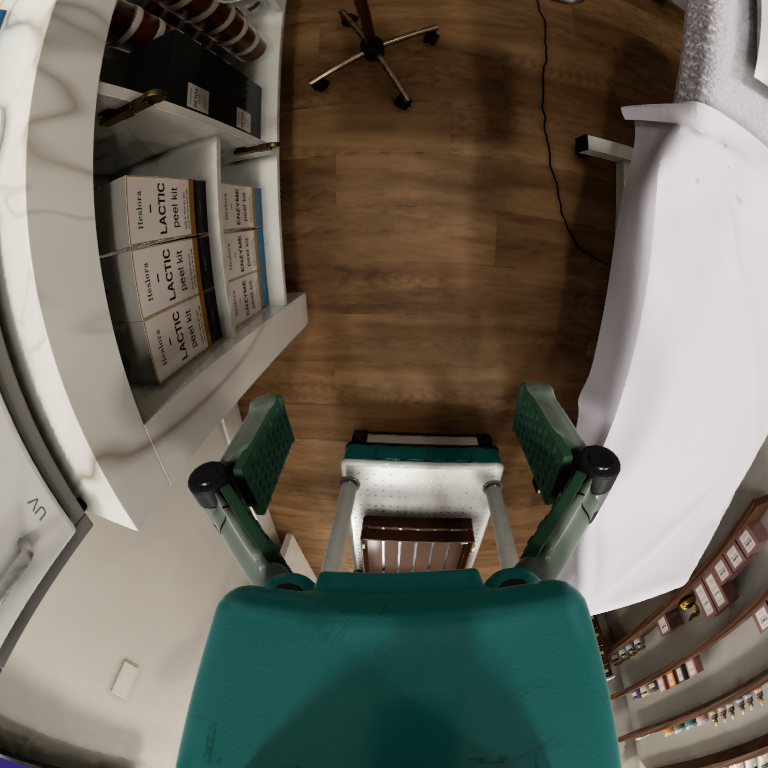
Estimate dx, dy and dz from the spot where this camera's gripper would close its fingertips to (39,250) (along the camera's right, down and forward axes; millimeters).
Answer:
(-346, -143, 44)

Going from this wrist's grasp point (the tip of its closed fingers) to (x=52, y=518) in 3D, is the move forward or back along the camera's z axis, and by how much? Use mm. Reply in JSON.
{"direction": "forward", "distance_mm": 105}

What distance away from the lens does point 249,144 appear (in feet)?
1.95

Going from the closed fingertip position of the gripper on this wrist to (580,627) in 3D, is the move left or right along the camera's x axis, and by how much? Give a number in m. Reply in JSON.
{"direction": "right", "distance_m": 0.025}

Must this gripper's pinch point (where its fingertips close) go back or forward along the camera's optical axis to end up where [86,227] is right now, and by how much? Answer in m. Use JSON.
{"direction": "forward", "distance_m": 0.100}

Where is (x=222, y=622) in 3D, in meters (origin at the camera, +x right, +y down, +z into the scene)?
(-0.029, 0.042, 0.043)

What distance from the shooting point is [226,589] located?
3.728 feet

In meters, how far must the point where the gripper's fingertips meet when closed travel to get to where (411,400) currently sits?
1.13

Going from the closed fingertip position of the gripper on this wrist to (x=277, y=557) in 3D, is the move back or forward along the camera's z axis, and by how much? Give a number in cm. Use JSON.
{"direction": "back", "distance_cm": 6.2}

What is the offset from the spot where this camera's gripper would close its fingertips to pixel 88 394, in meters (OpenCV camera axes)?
(-0.344, 0.000, 0.137)

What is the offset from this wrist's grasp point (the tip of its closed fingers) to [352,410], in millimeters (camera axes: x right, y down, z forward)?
(-131, 93, 1166)

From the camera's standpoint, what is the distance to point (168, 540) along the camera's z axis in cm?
82.8

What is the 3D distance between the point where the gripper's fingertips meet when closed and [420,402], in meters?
1.14

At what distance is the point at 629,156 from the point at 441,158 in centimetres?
61.7

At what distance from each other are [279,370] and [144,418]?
34.08 inches

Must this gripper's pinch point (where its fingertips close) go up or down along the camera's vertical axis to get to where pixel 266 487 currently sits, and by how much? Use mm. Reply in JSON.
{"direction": "down", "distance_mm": 26}

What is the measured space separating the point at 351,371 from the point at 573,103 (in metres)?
1.28

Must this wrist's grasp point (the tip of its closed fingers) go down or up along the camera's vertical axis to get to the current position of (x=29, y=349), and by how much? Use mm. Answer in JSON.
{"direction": "up", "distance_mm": 50}

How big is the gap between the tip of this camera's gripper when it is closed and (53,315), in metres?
0.36

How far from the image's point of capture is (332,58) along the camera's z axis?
0.70 meters
